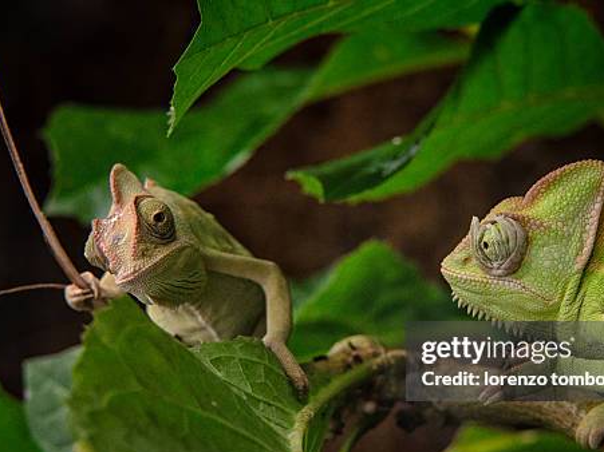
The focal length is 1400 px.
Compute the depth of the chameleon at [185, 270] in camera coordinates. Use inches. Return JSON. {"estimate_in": 12}
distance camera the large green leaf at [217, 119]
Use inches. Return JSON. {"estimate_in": 18}
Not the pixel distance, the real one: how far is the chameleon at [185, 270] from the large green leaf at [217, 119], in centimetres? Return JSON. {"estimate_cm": 16}
